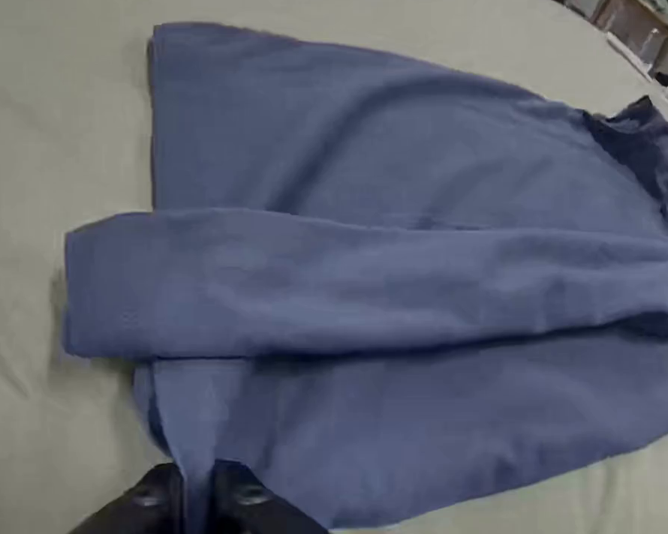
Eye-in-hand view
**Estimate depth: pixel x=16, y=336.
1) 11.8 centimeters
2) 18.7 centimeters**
1) 11.8 centimeters

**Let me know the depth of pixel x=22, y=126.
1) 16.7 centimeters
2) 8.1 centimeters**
1) 16.7 centimeters

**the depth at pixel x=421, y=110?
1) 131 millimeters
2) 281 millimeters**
2) 281 millimeters

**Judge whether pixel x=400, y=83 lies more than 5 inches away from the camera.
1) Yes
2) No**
1) Yes

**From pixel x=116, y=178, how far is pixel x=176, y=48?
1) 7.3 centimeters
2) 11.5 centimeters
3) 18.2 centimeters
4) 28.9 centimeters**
2) 11.5 centimeters

